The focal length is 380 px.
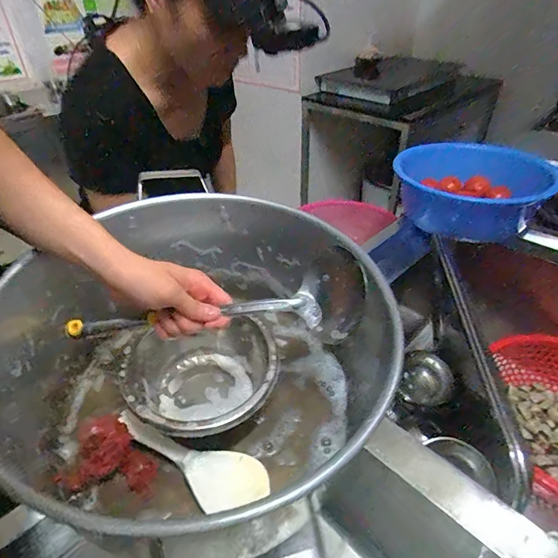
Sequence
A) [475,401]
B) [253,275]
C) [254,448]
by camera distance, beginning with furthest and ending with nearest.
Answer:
1. [475,401]
2. [253,275]
3. [254,448]

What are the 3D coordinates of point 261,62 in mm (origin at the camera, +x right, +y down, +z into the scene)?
(-87, -1087, 1905)

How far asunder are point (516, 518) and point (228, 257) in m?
0.450

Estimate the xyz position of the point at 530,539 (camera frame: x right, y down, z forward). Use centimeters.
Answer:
(24.2, 25.1, 36.6)

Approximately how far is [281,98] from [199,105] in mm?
1410

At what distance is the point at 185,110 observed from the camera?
641mm

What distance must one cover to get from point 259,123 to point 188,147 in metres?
1.448

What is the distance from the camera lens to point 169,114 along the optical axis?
64.3 cm

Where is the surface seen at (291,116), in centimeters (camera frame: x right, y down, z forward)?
(6.4, -82.9, 193.4)

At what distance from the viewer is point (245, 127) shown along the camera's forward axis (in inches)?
82.97

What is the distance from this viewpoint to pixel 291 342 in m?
0.558

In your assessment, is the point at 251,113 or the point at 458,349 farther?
the point at 251,113

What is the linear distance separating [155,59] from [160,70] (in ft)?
0.051

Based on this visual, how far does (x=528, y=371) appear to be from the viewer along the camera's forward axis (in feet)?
2.670

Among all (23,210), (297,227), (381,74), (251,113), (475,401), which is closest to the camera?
(23,210)

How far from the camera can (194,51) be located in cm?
55.8

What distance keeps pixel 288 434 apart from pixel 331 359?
0.389ft

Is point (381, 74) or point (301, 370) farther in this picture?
point (381, 74)

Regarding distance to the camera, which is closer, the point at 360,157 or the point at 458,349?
the point at 458,349

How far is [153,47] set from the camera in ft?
1.850

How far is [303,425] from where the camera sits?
465 mm

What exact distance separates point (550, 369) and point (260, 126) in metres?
1.760

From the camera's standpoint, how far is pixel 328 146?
6.156 ft
